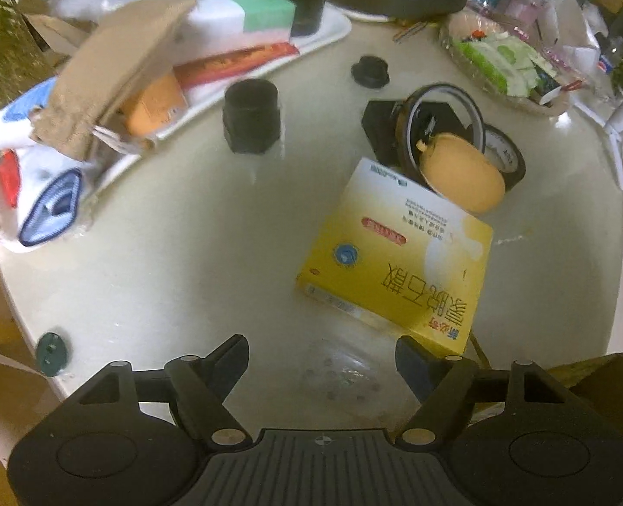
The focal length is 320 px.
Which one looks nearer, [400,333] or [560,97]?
[400,333]

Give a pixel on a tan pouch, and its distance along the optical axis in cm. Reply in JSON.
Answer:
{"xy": [109, 75], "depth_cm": 15.2}

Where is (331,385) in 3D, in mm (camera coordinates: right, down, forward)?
(12, 82, 186)

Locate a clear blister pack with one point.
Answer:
(342, 373)

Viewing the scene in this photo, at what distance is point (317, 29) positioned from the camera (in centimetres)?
30.6

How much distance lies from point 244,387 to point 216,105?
0.228 m

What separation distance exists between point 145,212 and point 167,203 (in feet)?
0.060

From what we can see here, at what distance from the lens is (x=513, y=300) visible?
8.85 inches

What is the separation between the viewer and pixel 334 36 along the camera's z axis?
0.965 ft

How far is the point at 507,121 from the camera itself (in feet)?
1.024

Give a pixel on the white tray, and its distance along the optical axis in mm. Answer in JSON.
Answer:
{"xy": [325, 36], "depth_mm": 298}

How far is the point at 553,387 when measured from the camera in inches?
2.52

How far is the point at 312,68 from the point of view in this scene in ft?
0.953

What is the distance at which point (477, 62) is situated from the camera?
1.027ft

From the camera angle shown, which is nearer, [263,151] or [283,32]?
[263,151]

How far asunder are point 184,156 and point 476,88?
0.345 metres

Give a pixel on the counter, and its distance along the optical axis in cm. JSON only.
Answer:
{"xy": [186, 248], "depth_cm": 20.6}

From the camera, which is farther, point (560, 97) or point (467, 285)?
point (560, 97)

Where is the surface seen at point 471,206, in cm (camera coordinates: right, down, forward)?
(11.3, -3.4, 20.7)

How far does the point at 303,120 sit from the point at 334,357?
193 millimetres

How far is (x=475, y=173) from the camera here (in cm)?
19.7
